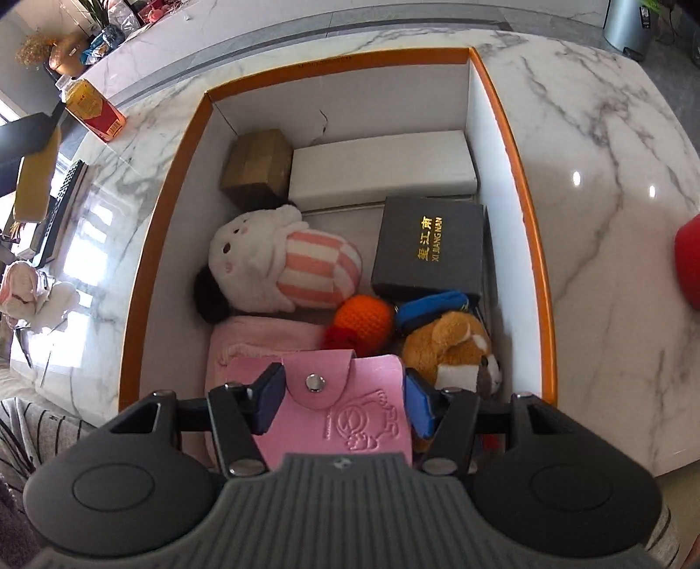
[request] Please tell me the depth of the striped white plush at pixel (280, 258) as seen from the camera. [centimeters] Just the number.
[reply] 21.1
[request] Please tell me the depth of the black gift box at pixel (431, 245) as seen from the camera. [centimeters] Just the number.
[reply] 22.0
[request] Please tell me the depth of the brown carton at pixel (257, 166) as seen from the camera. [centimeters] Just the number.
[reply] 24.2
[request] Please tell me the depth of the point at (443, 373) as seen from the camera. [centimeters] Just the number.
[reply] 16.2
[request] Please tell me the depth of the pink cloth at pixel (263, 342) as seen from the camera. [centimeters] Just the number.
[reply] 21.5
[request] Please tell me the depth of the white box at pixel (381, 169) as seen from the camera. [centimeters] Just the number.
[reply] 24.9
